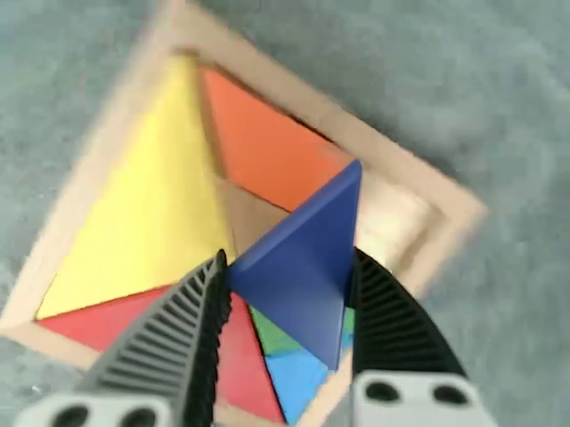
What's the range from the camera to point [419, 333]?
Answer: about 91 mm
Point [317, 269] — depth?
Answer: about 114 mm
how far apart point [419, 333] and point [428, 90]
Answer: about 83 mm
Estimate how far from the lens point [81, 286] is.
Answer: about 136 mm
